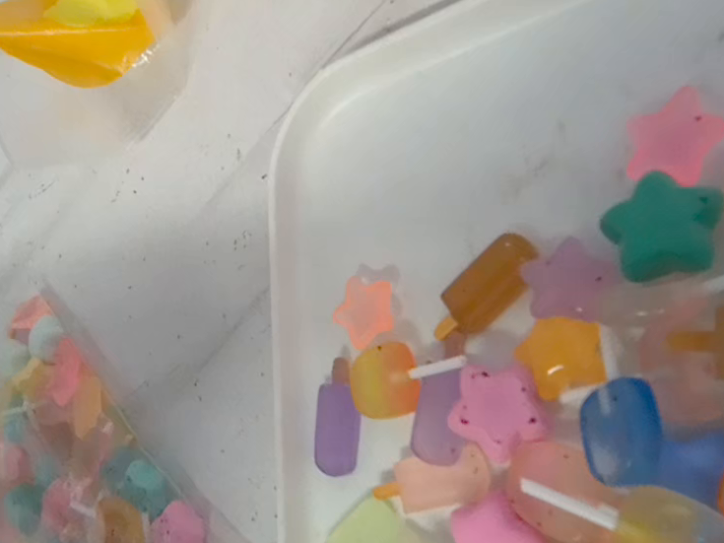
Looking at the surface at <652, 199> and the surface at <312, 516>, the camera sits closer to the surface at <652, 199>.
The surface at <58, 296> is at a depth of 33.0 centimeters.
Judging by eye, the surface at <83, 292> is 31.6 centimeters from the camera.
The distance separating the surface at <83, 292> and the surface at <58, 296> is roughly 2.5 centimeters.
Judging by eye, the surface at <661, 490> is 15.1 centimeters from the camera.
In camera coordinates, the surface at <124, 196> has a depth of 30.5 centimeters.
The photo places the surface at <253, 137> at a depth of 26.1 centimeters.
